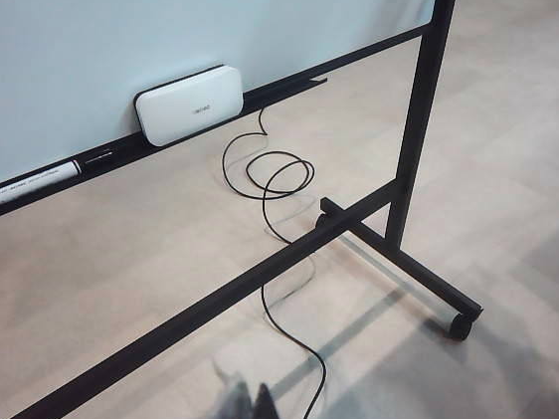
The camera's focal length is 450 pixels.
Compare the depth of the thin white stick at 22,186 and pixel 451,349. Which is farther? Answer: pixel 451,349
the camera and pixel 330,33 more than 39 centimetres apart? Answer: yes
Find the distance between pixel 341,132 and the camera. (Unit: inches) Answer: around 70.0 inches
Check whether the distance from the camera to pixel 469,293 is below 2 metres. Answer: yes
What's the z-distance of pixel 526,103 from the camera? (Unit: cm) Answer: around 189.0 centimetres
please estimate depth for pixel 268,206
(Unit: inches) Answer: around 57.8 inches
